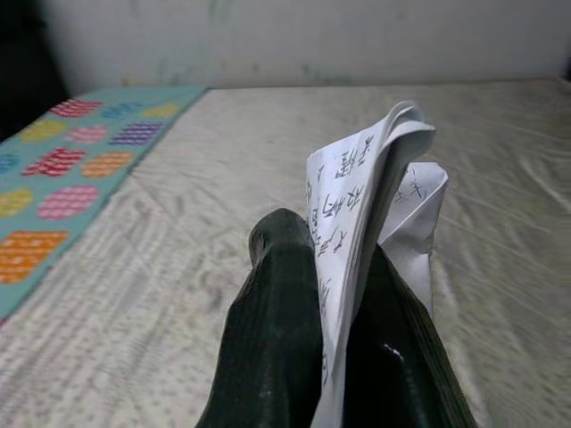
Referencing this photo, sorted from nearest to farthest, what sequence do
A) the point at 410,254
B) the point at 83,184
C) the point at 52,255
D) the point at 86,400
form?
the point at 410,254 < the point at 86,400 < the point at 52,255 < the point at 83,184

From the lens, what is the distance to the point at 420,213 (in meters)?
0.108

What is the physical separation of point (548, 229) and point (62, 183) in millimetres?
1016

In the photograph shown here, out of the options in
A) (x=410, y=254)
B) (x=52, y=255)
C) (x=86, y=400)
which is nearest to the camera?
(x=410, y=254)

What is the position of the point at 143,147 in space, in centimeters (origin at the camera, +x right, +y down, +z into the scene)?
(-39.1, -17.3, 98.1)

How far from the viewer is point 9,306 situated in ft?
1.861

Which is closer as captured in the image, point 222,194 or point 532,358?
point 532,358

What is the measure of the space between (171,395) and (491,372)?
37.8 cm

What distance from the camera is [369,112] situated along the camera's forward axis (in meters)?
1.054

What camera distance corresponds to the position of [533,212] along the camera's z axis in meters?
0.659

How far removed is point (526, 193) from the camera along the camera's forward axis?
705 millimetres

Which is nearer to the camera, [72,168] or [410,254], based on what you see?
[410,254]

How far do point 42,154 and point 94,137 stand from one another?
13.8 centimetres

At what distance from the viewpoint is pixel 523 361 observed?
17.11 inches

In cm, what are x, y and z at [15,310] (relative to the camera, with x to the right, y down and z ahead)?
(-42.0, 15.3, 56.0)

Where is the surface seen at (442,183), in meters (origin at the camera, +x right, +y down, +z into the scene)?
(0.046, -0.008, 0.109)

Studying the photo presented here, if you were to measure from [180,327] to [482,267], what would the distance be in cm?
45.8

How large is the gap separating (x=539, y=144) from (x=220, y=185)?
749 mm

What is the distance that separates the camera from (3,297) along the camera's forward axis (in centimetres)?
58.4

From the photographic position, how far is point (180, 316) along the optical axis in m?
0.523

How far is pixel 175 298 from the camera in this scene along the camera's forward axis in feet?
1.811

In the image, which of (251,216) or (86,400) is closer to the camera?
(86,400)

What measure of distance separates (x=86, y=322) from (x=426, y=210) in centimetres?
56.2
